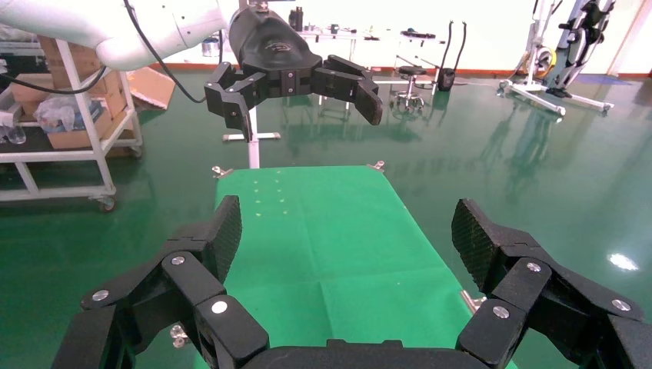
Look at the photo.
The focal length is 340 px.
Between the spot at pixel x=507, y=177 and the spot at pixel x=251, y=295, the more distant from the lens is the spot at pixel x=507, y=177.
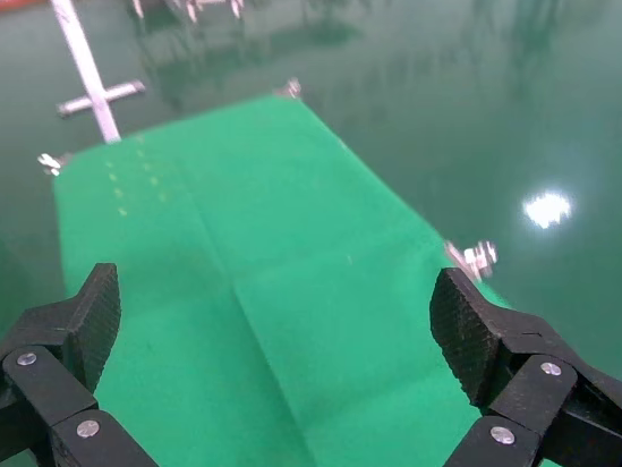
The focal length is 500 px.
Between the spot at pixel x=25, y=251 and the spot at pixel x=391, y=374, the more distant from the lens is the spot at pixel x=25, y=251.
